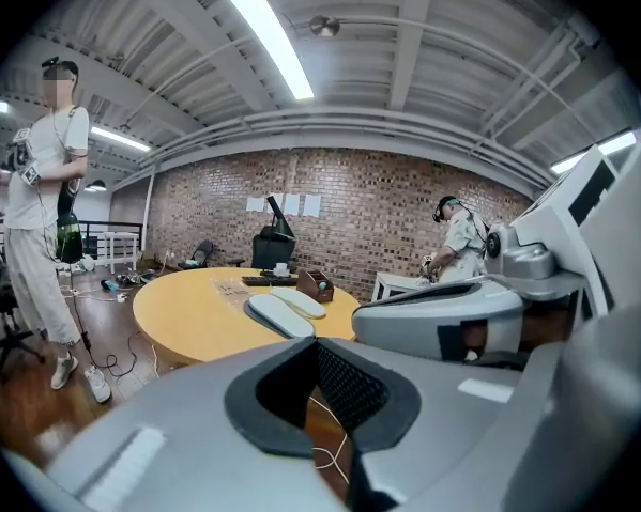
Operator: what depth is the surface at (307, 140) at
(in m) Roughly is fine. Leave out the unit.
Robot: 2.1
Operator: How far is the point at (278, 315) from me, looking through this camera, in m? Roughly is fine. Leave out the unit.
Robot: 0.5
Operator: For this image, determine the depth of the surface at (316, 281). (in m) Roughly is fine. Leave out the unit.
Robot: 0.7
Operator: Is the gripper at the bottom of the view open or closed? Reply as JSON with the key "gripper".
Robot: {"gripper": "open"}
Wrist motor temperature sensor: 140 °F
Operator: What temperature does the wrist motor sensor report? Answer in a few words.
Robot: 140 °F
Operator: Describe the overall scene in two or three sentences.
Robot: A wide-angle view shows an indoor workspace with a brick wall, a wooden floor and a white ceiling with exposed beams and pipes. A yellow table with a rounded edge stands in the middle, holding several objects. One person in light clothing stands on the left and another is on the right, near large grey and white equipment.
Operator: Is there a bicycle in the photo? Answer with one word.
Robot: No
